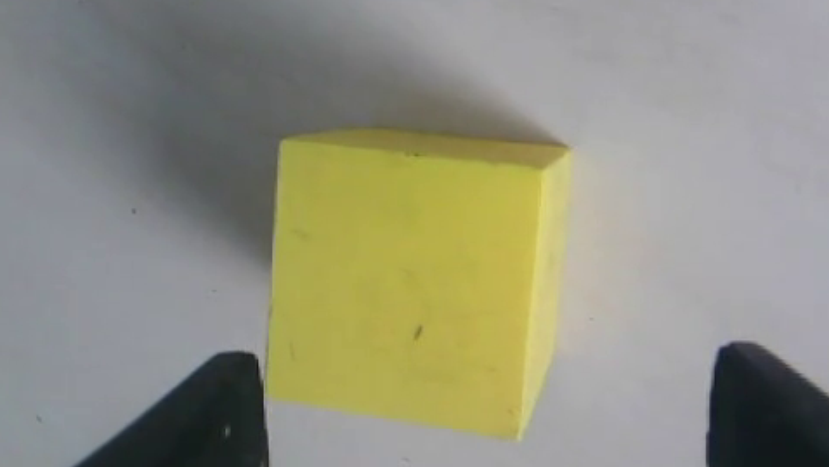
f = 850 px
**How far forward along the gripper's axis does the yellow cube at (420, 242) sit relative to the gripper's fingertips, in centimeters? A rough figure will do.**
7 cm

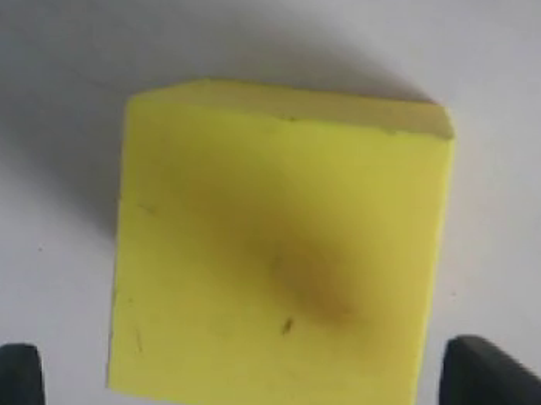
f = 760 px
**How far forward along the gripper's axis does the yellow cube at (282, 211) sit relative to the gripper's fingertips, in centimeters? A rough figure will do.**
3 cm

